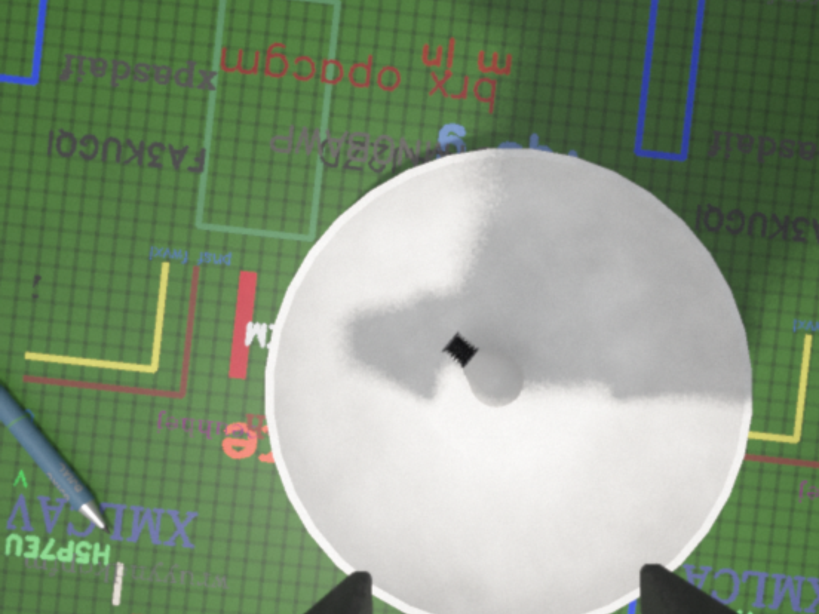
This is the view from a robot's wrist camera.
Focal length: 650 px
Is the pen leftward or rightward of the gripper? Left
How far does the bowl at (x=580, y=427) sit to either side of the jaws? Right: 4.4 cm
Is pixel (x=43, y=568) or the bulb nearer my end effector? The bulb
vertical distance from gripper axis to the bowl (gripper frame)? Up: 0.8 cm
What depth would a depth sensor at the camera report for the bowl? ~29.5 cm
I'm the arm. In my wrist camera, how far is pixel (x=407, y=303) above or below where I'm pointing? Up: 6.5 cm
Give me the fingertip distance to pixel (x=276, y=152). ~22.3 cm
